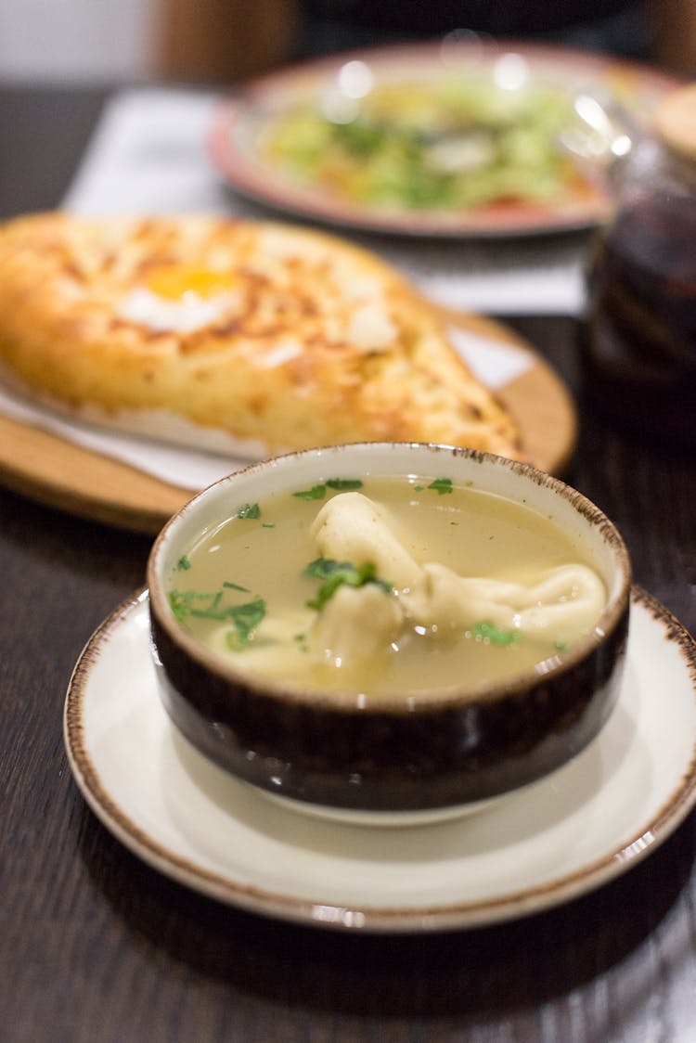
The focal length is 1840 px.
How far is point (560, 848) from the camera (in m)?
0.47
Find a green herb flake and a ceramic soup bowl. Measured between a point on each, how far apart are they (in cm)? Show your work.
Green herb flake: pixel (341, 578), depth ~ 49.1 cm
Ceramic soup bowl: pixel (410, 711), depth ~ 44.3 cm
Gap in the image plane ~ 3.5 cm
Depth gap = 49.1 - 44.3 = 4.8 cm
Distance = sqrt(gap in the image plane**2 + depth gap**2) = sqrt(3.5**2 + 4.8**2) = 5.9 cm
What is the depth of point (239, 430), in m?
0.69
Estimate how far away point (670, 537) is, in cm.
65.7
